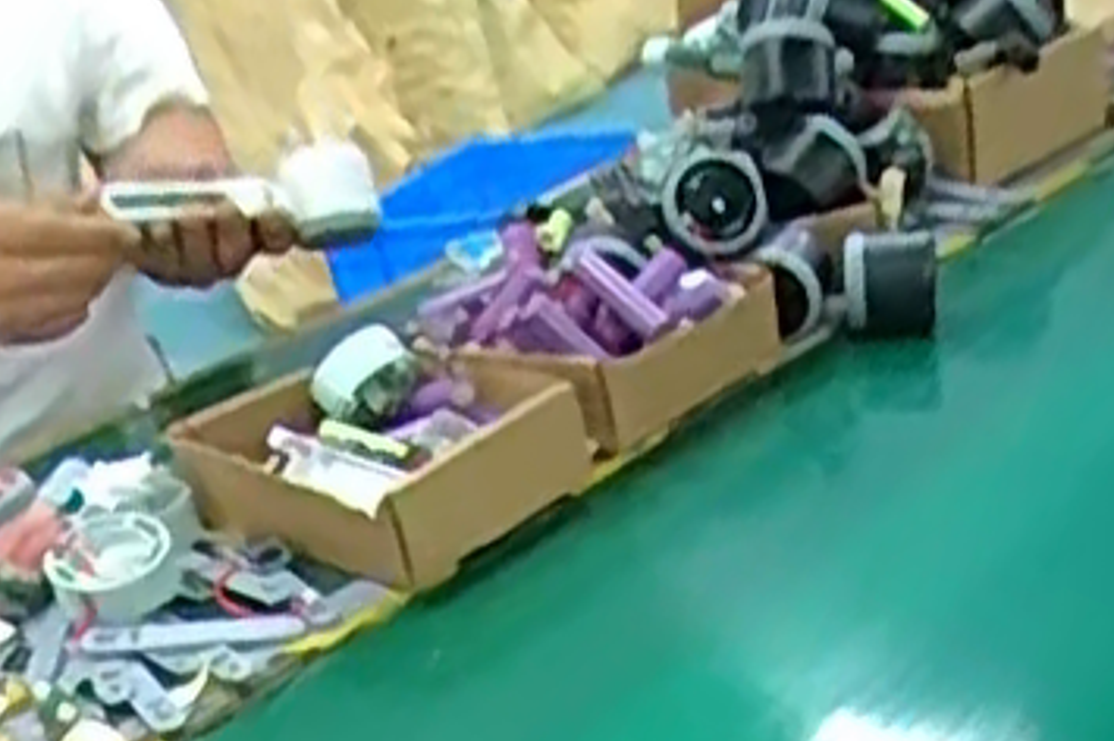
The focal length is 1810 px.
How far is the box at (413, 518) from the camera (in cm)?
92.4
